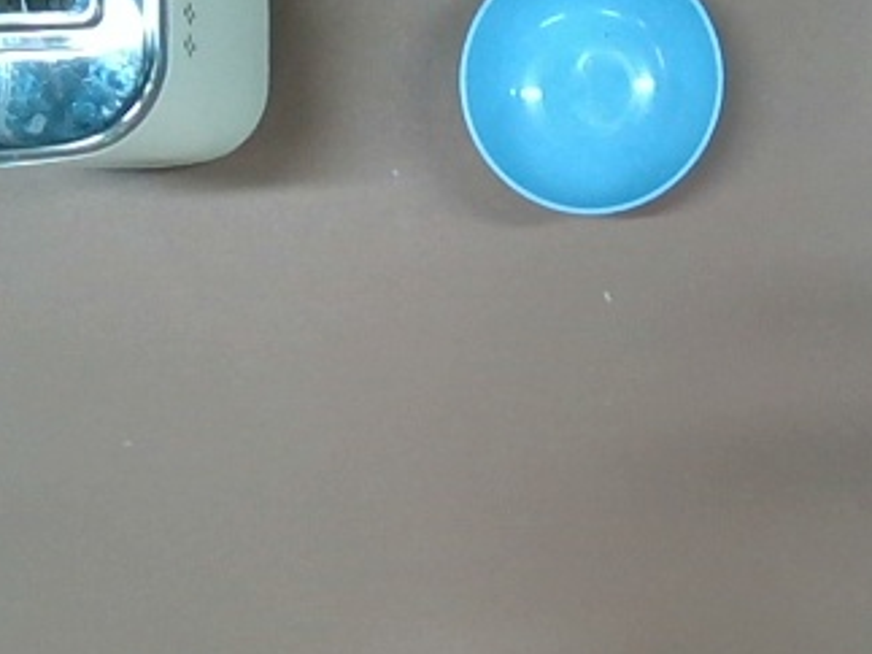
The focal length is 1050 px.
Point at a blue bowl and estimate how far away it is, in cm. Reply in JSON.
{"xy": [589, 79], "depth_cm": 56.7}
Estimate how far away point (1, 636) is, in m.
0.637
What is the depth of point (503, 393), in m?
0.616
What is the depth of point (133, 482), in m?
0.622
